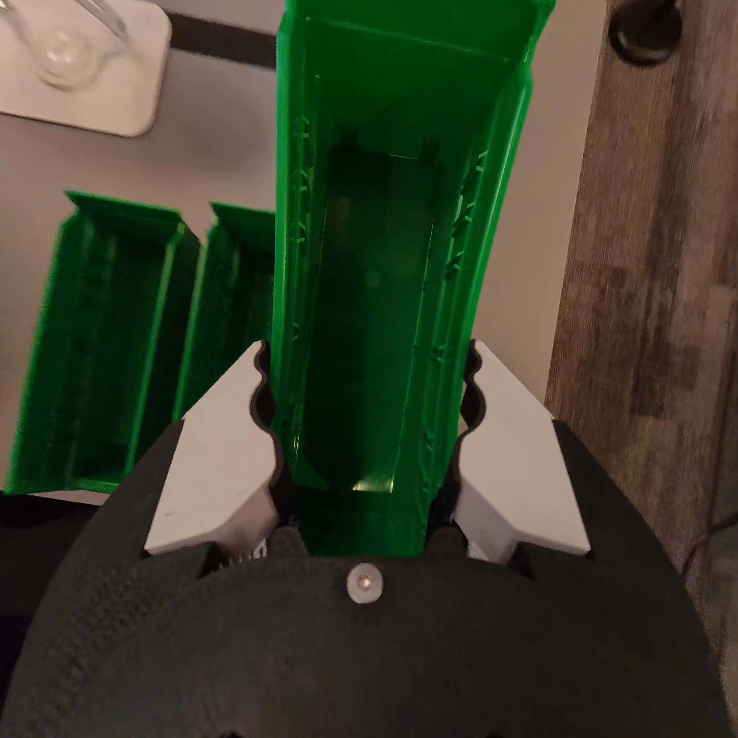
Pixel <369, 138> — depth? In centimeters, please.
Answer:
19.8 cm
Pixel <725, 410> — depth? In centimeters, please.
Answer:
108.6 cm
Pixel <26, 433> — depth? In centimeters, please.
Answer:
27.8 cm
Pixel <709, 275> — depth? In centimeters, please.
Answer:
109.1 cm
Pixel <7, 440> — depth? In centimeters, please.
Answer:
37.2 cm
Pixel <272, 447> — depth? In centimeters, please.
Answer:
7.8 cm
